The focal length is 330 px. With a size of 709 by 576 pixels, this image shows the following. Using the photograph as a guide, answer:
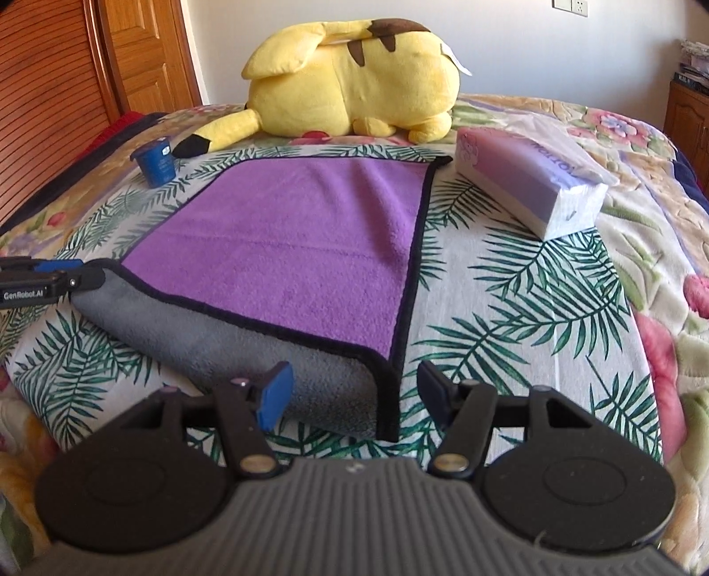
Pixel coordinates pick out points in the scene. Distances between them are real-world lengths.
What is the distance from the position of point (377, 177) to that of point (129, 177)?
0.504 m

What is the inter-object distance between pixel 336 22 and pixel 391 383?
1.872 ft

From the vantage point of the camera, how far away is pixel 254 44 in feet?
4.152

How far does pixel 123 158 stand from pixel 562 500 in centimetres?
81.2

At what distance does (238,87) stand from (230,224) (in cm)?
166.2

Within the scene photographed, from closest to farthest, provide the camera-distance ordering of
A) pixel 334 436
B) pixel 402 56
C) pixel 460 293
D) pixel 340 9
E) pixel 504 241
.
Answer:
pixel 334 436 < pixel 460 293 < pixel 504 241 < pixel 402 56 < pixel 340 9

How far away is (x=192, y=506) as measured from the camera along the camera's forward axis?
0.041 metres

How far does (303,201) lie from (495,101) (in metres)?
0.575

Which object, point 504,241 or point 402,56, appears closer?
point 504,241

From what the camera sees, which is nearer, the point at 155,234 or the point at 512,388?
the point at 512,388

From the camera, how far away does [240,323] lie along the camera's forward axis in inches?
7.90

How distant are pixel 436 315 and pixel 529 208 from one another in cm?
14.2

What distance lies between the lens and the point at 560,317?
0.636 feet

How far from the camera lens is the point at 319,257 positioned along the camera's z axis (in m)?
0.249

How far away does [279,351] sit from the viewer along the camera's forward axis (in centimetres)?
17.7

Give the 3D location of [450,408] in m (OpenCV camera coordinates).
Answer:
(0.027, 0.033, 0.086)

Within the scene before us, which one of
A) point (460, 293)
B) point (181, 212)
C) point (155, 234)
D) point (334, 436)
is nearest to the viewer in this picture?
point (334, 436)

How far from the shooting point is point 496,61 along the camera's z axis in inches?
42.14

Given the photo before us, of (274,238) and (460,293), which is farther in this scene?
(274,238)

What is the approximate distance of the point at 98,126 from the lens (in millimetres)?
608

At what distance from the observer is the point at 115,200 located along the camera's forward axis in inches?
16.01

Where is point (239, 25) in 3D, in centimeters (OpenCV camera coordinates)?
(-59.5, -135.2, 119.1)

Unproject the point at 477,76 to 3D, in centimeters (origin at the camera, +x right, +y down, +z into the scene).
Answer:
(53.8, -94.4, 115.1)
